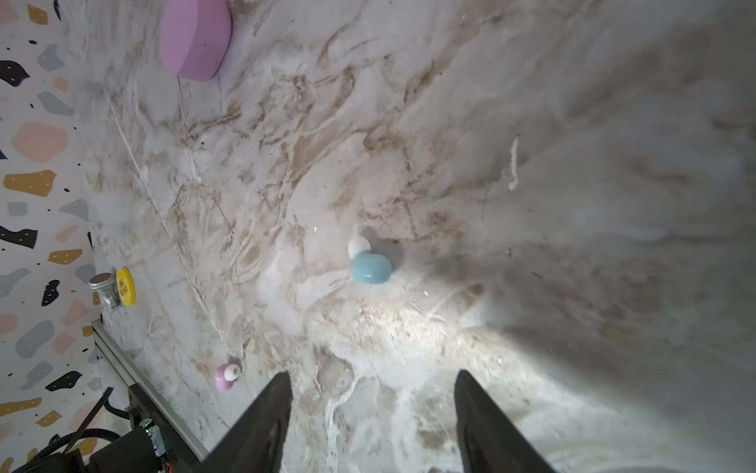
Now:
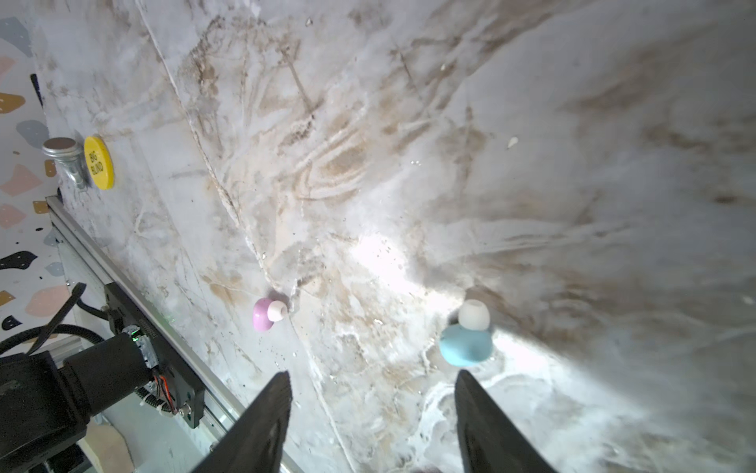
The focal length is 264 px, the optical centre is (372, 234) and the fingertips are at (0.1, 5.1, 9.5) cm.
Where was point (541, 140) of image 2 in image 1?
[325, 226]
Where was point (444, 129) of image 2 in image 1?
[288, 228]
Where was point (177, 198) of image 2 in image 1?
[172, 301]
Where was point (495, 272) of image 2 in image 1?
[330, 308]
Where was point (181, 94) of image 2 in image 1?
[169, 231]
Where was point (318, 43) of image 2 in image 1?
[228, 192]
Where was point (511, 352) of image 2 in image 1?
[353, 361]
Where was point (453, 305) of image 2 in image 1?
[319, 336]
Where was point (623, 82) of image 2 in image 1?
[343, 193]
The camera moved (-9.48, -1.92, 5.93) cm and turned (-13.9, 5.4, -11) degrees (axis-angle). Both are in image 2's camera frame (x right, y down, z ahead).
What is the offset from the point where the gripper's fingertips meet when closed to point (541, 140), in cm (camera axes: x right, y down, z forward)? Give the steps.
In image 1: (325, 226)
Lens distortion: small
Corrected for the turn = (325, 226) rotated by (13.9, -5.4, 11) degrees = (305, 147)
Shift in x = 305 - 541 = -236 px
Pixels from centre = 305 - 372 = -67 px
Depth = (focal length * move right - pixels from centre * move ahead) / shift = (264 * (-9.48) - (-67) * 5.93) / (-236) = (-2502.72 - (-397.31)) / (-236) = -2105.41 / (-236) = 8.9 cm
Right of the camera ≈ 5.7 cm
Down from the camera ≈ -3.0 cm
From the fingertips = (right, down, depth) - fingertips = (5.7, -3.0, 8.9) - (0.1, 5.1, 9.5) = (5.6, -8.1, -0.6) cm
Would closing now pinch that exact spot? no
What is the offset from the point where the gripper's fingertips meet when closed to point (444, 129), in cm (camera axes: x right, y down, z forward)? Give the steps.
In image 1: (288, 228)
Lens distortion: small
Corrected for the turn = (288, 228) rotated by (13.9, -5.4, 11) degrees = (265, 141)
Shift in x = 265 - 444 = -179 px
Pixels from centre = 265 - 372 = -107 px
Depth = (focal length * move right - pixels from centre * move ahead) / shift = (264 * (-9.48) - (-107) * 5.93) / (-179) = (-2502.72 - (-634.51)) / (-179) = -1868.21 / (-179) = 10.4 cm
Right of the camera ≈ 2.8 cm
Down from the camera ≈ -3.9 cm
From the fingertips = (right, down, depth) - fingertips = (2.8, -3.9, 10.4) - (0.1, 5.1, 9.5) = (2.7, -9.0, 0.9) cm
Would closing now pinch that exact spot? no
